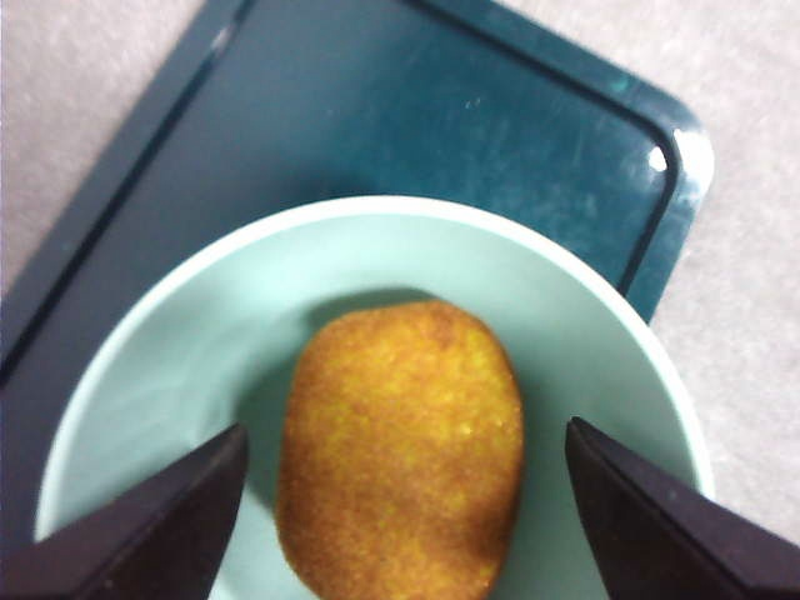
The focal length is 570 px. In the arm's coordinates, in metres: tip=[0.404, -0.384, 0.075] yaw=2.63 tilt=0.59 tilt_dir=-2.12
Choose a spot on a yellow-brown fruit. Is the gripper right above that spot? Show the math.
Yellow-brown fruit: pixel (400, 449)
Spot straight below the gripper: (413, 437)
Error right in the image: about -0.002 m
Error up in the image: about -0.002 m
Image right, in the arm's axes = (cos(yaw), sin(yaw)) = (cos(2.63), sin(2.63)) = (-0.872, 0.490)
Image up, in the arm's axes = (-sin(yaw), cos(yaw)) = (-0.490, -0.872)
Move = error right * image right + error up * image up = -0.002 * (-0.872, 0.490) + (-0.002) * (-0.490, -0.872) = (0.003, 0.001) m
Goal = tip + move = (0.404, -0.384) + (0.003, 0.001) = (0.407, -0.383) m
Length of the move = sqrt(0.003^2 + 0.001^2) = 0.003 m
Lined up (within 0.02 m)? 0.003 < 0.02, so yes
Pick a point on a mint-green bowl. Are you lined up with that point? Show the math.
Mint-green bowl: pixel (186, 364)
Spot straight below the gripper: (413, 437)
Error right in the image: about -0.049 m
Error up in the image: about 0.015 m
Image right, in the arm's axes = (cos(yaw), sin(yaw)) = (cos(2.63), sin(2.63)) = (-0.872, 0.490)
Image up, in the arm's axes = (-sin(yaw), cos(yaw)) = (-0.490, -0.872)
Move = error right * image right + error up * image up = -0.049 * (-0.872, 0.490) + 0.015 * (-0.490, -0.872) = (0.035, -0.037) m
Goal = tip + move = (0.404, -0.384) + (0.035, -0.037) = (0.439, -0.421) m
Length of the move = sqrt(0.035^2 + (-0.037)^2) = 0.051 m
Lined up (within 0.02 m)? 0.051 >= 0.02, so no
